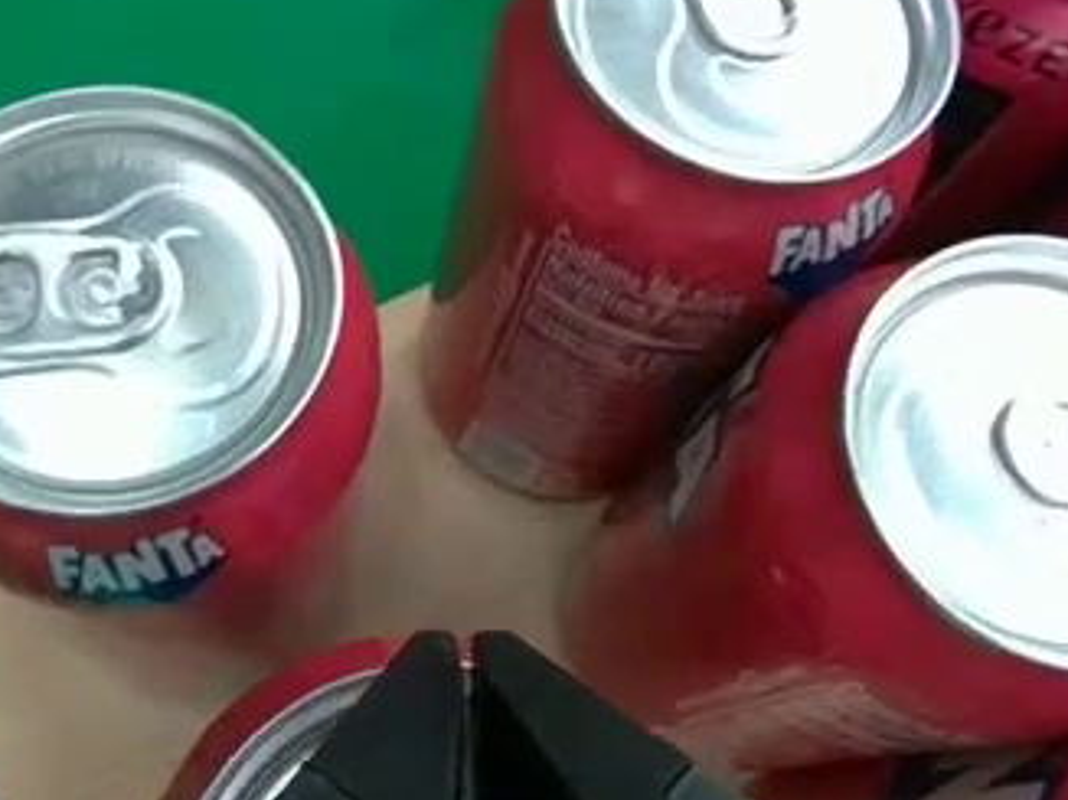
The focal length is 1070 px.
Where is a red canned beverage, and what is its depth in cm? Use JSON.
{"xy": [115, 305], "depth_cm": 12.0}
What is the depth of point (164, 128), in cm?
12.7
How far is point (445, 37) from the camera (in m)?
0.33
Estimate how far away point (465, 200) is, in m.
0.18
